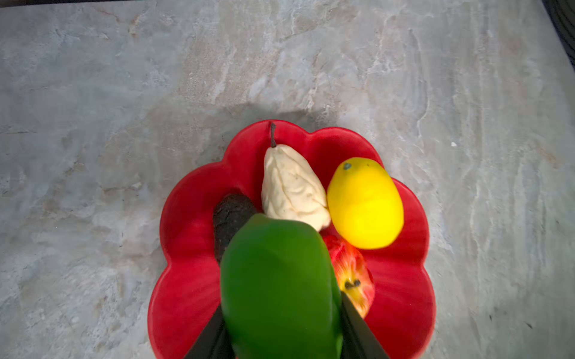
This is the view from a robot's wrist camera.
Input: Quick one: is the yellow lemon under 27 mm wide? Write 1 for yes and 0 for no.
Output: 0
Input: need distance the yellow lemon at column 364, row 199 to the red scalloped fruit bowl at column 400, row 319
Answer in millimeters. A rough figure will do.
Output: about 126 mm
